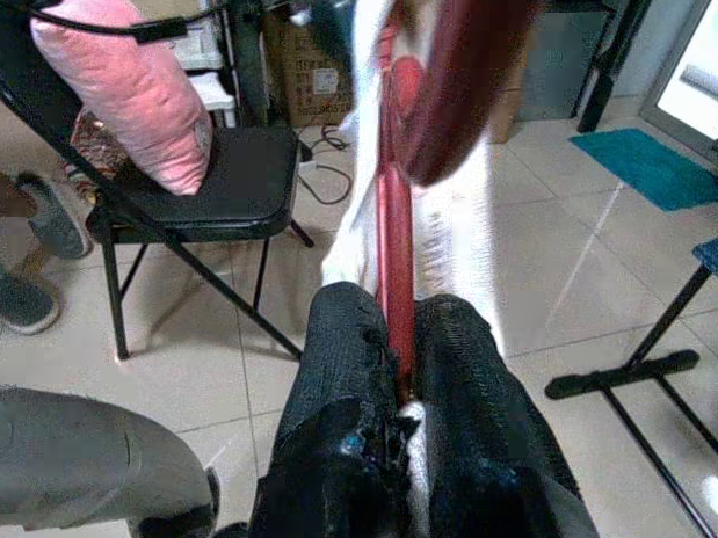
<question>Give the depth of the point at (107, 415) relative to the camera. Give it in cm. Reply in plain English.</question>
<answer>The camera is separated from the point at (107, 415) by 36.5 cm.</answer>
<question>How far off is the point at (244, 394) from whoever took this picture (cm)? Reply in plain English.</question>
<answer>The point at (244, 394) has a depth from the camera of 102.9 cm.</answer>
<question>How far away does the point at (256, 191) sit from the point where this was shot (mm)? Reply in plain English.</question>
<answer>The z-distance from the camera to the point at (256, 191) is 930 mm.</answer>
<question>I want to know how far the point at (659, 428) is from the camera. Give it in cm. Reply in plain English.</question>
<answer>The point at (659, 428) has a depth from the camera of 97.2 cm.</answer>
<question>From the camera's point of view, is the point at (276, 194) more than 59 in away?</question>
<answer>No.</answer>
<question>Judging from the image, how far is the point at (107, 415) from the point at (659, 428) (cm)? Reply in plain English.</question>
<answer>Taking depth into account, the point at (107, 415) and the point at (659, 428) are 104.8 cm apart.</answer>
